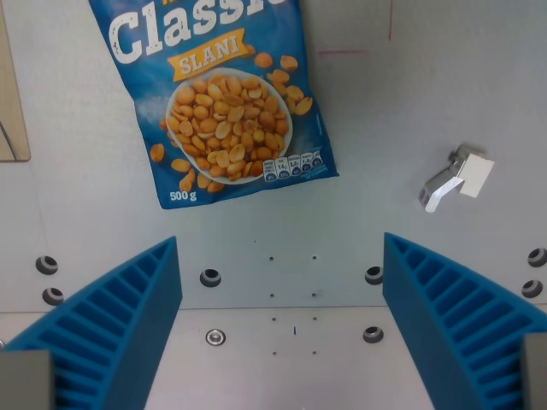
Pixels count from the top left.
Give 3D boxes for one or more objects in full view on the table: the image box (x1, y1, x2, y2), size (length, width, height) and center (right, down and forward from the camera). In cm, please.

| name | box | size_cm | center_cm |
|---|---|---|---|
| metal latch | [418, 145, 494, 213] | [5.6, 3.1, 1.9] | [13.6, -1.7, 39.0] |

